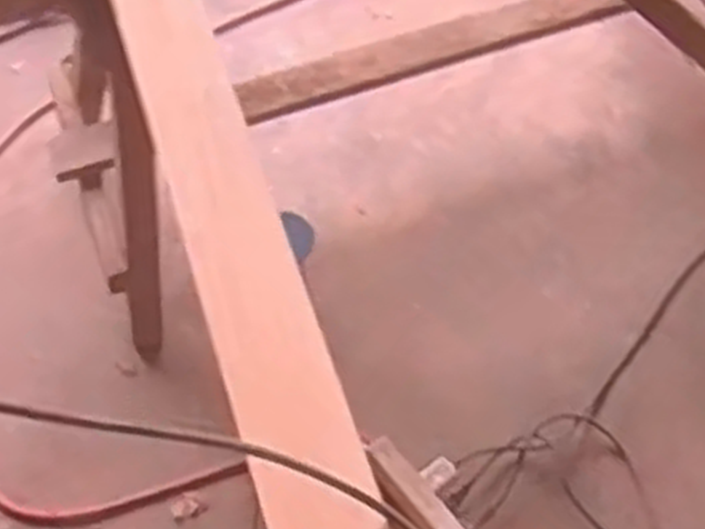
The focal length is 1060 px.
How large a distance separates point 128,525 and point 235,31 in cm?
87.2

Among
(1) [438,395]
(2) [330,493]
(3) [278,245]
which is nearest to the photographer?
(2) [330,493]

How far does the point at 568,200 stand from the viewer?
1.611m

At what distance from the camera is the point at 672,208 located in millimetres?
1586

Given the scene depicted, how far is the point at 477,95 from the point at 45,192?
0.697 metres

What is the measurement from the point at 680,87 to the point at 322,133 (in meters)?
0.565

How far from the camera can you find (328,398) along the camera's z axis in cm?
76.8

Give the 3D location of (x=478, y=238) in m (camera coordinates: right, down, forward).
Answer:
(0.186, -0.041, 1.590)

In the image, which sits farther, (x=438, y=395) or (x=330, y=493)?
(x=438, y=395)

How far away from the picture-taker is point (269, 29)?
1862 mm

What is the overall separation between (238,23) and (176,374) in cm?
67.0

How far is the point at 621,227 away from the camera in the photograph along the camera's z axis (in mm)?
1582

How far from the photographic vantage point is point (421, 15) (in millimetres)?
1898

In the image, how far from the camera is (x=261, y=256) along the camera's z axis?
0.801m

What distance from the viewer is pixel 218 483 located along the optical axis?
141.8 centimetres

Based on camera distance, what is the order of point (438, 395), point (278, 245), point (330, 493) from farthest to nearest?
point (438, 395) → point (278, 245) → point (330, 493)

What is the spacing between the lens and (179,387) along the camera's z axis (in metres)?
1.516

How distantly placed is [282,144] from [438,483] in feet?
1.961

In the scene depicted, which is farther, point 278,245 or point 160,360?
point 160,360

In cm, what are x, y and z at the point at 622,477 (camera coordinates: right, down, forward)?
(34.6, 26.9, 142.2)

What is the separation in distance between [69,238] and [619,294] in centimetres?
79.6

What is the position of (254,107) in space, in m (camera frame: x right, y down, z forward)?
(-0.138, -0.221, 1.470)
